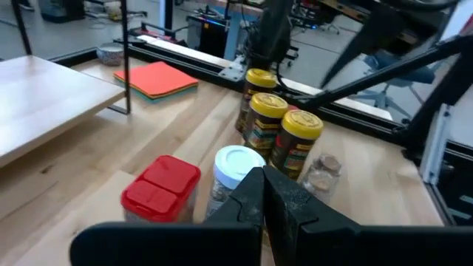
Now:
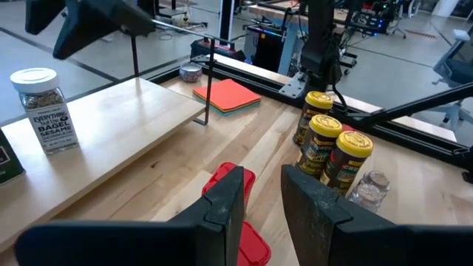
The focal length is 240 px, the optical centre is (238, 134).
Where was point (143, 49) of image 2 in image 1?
[68, 36]
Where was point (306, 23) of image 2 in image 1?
[249, 12]
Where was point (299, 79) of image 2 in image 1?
[241, 62]
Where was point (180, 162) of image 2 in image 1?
[88, 162]
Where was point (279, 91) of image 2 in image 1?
[219, 74]
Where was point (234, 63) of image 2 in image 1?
[168, 46]
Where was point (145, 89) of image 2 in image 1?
[40, 70]
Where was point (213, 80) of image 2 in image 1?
[142, 63]
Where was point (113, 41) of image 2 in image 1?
[31, 28]
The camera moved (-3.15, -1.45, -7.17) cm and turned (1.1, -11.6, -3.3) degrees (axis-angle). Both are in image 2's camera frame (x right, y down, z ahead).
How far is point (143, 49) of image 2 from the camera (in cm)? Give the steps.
Same point in image 1: (68, 36)
Lens distortion: small
Corrected for the turn = (68, 36) rotated by (-1.1, 11.6, 3.3) degrees = (138, 44)
Parallax in x = 138 - 143 = -5 px, too small to triangulate
Estimated depth ≈ 315.6 cm
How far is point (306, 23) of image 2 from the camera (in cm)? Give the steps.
Same point in image 1: (249, 12)
Lens distortion: small
Corrected for the turn = (249, 12) rotated by (-1.1, 11.6, 3.3) degrees = (306, 16)
Parallax in y = 16 - 23 = -7 px, too small to triangulate
Estimated depth ≈ 189.2 cm
